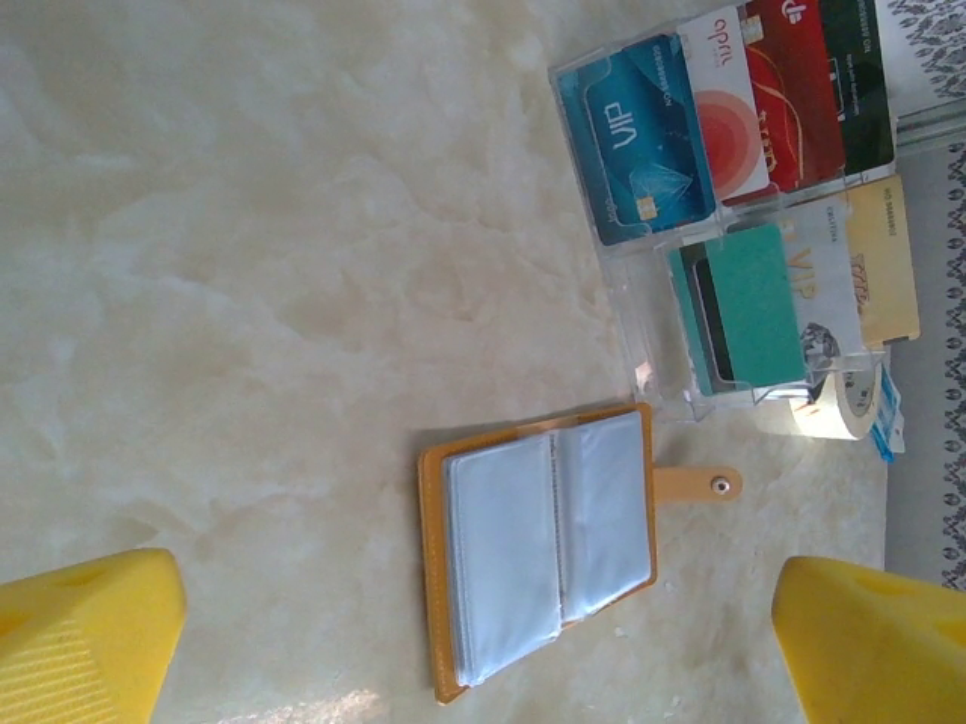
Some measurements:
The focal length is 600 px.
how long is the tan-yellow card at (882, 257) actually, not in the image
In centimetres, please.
I make the tan-yellow card at (882, 257) about 8.4 centimetres.
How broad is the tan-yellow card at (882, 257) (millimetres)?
roughly 29 millimetres
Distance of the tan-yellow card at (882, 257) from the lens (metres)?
0.309 metres, roughly.
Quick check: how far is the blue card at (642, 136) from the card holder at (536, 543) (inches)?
Looks like 7.9 inches.
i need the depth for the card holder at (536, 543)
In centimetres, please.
27.0 centimetres or so.
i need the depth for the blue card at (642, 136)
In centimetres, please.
28.6 centimetres or so.
